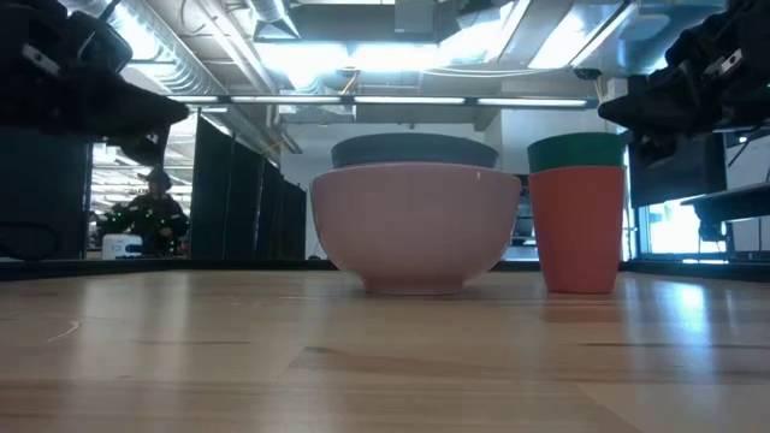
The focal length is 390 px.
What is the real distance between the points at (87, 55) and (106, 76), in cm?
4.4
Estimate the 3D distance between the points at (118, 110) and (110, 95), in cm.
2.0
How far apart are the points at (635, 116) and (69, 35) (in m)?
0.539
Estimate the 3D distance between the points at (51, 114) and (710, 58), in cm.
61.2
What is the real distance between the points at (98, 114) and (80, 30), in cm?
8.8
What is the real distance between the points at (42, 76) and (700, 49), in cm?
59.5
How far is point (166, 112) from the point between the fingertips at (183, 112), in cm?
1.4
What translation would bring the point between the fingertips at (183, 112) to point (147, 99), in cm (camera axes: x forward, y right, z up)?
-0.9, -2.8, 0.9
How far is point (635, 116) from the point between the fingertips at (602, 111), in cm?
3.1
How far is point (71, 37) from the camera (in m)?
0.356
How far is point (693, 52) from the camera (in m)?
0.398
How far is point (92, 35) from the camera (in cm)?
36.0
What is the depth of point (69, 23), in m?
0.359
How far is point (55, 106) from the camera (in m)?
0.342
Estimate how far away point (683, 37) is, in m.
0.403
